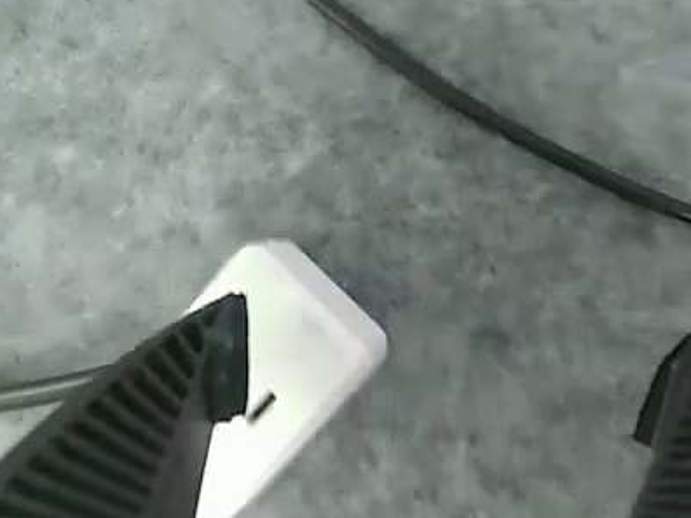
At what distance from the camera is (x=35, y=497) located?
8.8 centimetres

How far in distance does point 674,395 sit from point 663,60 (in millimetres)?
68

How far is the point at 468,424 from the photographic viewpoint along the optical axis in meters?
0.150

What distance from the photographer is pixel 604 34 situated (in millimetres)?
146

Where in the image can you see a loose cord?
[531, 145]

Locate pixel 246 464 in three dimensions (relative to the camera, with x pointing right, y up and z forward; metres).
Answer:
(-0.017, -0.035, 0.139)

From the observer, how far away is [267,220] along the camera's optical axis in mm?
158

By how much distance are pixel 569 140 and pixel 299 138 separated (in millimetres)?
52

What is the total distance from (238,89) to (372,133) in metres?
0.030

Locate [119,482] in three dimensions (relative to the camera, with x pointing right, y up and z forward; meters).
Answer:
(-0.026, -0.025, 0.090)

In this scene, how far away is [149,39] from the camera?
0.163 metres

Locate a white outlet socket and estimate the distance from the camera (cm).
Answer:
[313, 337], 13.4 cm

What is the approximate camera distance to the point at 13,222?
0.168 meters

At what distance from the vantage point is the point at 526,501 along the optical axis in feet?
0.486

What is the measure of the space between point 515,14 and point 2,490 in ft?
0.389

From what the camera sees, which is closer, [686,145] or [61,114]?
[686,145]

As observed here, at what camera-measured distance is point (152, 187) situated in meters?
0.162
